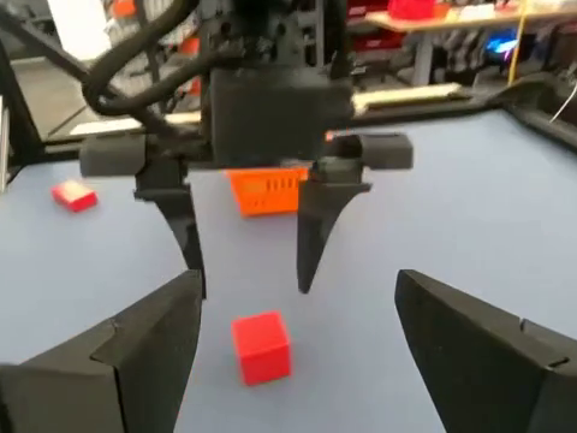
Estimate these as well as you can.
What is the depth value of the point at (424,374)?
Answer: Around 3.7 in.
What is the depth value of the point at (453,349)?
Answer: Around 3.2 in.
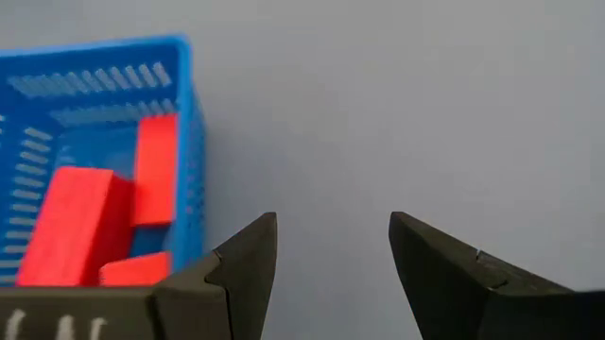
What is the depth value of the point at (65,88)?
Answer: Around 6.4 in.
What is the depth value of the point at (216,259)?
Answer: Around 2.7 in.
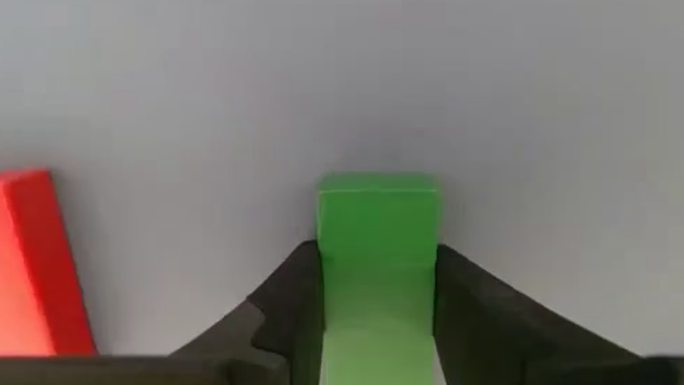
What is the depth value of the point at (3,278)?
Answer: Around 4.1 in.
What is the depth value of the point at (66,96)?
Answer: Around 4.2 in.
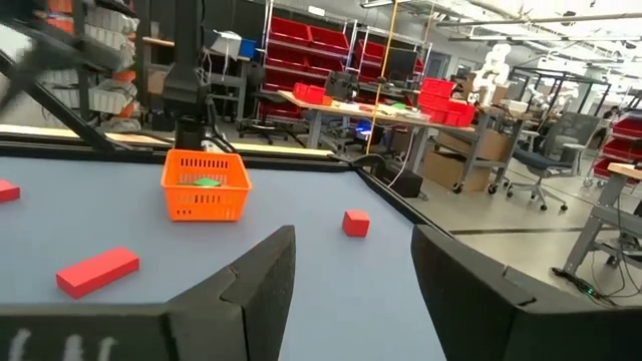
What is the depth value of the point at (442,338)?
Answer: Around 3.3 in.
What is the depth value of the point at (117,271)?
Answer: Around 12.2 in.
